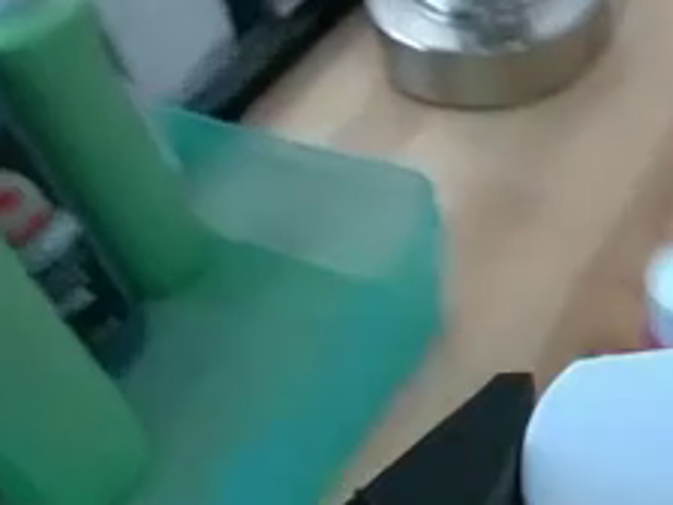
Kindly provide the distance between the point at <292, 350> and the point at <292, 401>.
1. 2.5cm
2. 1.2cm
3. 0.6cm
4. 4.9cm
1. 2.5cm

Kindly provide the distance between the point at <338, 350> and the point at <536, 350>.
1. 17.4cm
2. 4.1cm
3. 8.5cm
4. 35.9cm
3. 8.5cm

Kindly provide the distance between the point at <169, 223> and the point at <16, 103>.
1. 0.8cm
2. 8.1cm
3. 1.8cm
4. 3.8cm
2. 8.1cm

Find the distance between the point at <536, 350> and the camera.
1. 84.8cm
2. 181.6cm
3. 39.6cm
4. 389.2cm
3. 39.6cm

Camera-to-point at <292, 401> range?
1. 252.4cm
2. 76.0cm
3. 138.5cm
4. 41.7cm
4. 41.7cm

